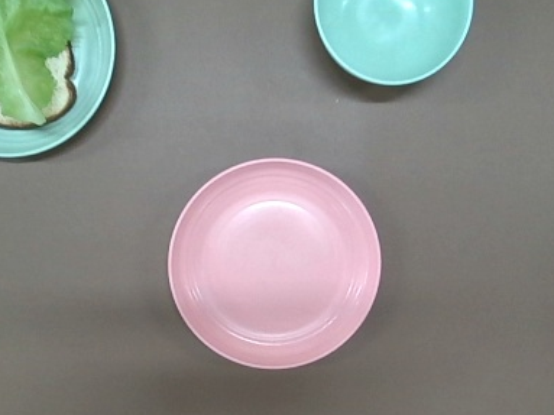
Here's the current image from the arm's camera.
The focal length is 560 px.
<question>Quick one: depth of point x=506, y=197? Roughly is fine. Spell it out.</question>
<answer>fifty-five centimetres</answer>
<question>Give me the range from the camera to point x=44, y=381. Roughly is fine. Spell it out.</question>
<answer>fifty-three centimetres</answer>
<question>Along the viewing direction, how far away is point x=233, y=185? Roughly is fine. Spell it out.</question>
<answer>fifty-three centimetres</answer>
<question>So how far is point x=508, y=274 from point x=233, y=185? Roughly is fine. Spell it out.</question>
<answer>twenty-eight centimetres</answer>
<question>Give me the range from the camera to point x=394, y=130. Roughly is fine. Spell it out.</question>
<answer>fifty-five centimetres</answer>
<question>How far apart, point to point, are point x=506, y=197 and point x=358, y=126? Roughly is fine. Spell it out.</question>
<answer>sixteen centimetres</answer>
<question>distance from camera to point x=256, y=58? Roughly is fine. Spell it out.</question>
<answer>fifty-four centimetres</answer>
